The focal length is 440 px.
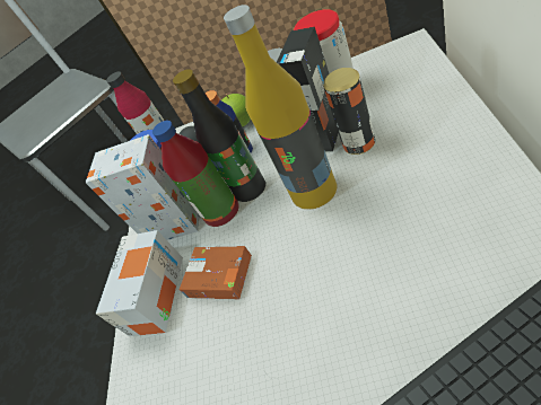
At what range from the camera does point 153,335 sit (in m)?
0.624

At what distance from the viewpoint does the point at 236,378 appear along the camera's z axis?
0.535 m

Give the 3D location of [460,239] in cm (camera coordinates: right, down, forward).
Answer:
(24.0, 4.7, 54.7)

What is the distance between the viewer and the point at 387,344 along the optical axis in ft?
1.625

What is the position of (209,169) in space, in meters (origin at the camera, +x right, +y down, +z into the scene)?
(-0.091, -0.049, 0.653)

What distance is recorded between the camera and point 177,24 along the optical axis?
3.766 feet

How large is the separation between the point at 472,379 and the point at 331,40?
531 millimetres

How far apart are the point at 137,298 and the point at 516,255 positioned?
476 mm

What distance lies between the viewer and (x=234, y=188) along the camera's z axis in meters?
0.712

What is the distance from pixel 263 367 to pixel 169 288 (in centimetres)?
20.0

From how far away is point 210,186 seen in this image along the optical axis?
0.662 meters

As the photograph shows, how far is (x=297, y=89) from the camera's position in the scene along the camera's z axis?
21.44 inches

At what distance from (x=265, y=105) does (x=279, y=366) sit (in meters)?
0.319

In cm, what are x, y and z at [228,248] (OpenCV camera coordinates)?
(-6.2, 6.9, 64.2)

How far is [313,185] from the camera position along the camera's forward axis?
632mm

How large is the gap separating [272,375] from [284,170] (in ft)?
0.892

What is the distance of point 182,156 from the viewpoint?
24.39 inches

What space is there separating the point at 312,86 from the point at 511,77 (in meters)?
0.305
